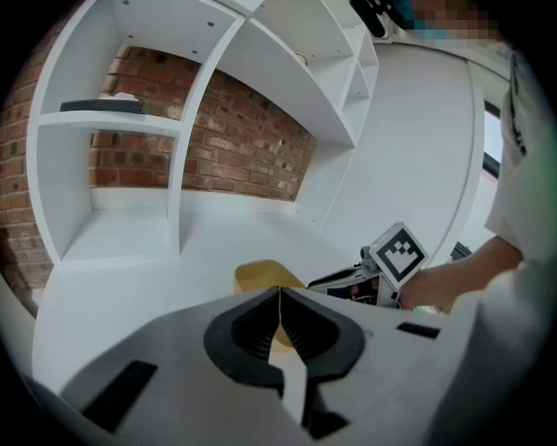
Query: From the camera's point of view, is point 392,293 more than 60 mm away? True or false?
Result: true
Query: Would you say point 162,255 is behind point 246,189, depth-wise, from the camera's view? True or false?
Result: false
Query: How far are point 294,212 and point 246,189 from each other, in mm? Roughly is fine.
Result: Best guess: 363 mm.
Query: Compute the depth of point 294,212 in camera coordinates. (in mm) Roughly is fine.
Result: Estimated at 881 mm.
